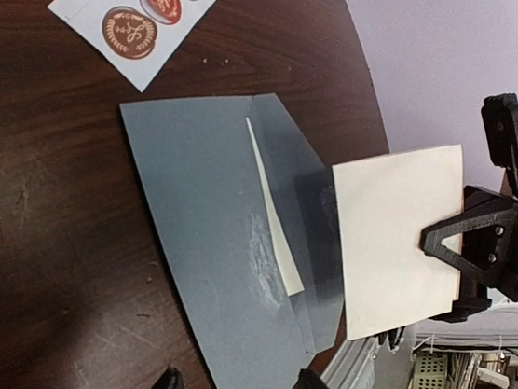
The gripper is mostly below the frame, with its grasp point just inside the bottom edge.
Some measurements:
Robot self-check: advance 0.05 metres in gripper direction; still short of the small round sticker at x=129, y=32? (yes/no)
yes
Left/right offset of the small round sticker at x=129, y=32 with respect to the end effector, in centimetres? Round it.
left: 6 centimetres
